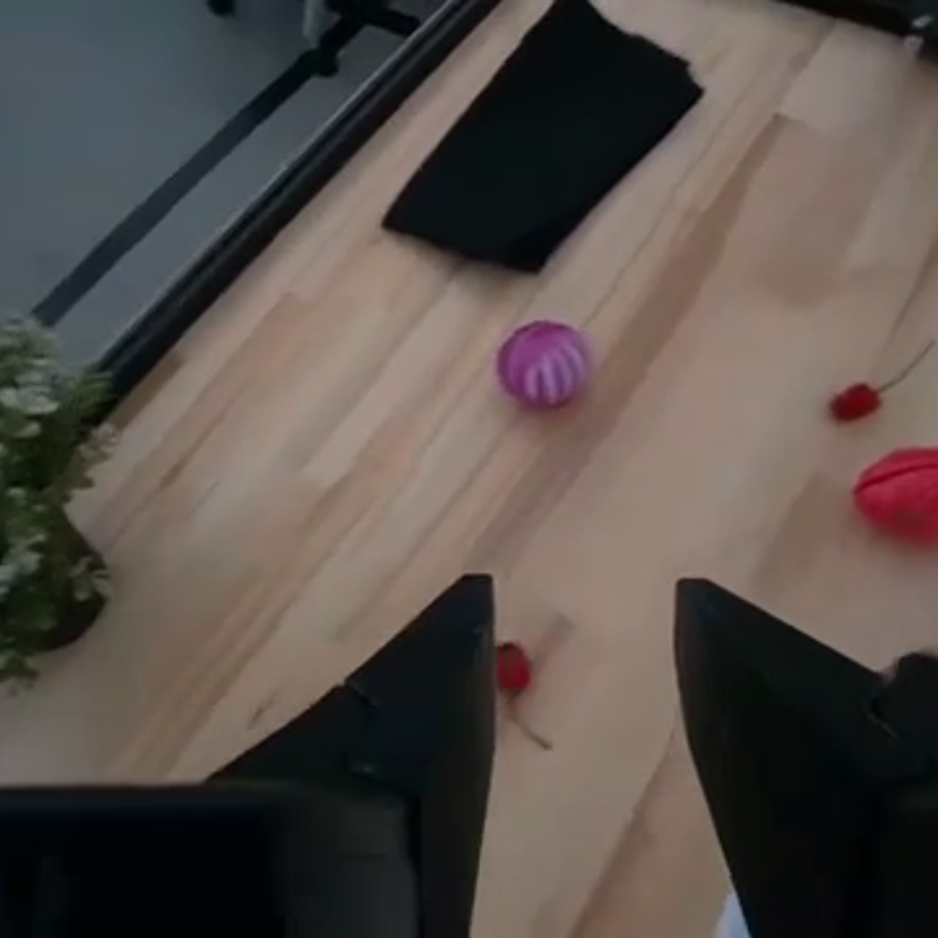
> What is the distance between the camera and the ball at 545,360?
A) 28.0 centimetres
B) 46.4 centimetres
B
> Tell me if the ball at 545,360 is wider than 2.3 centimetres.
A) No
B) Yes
B
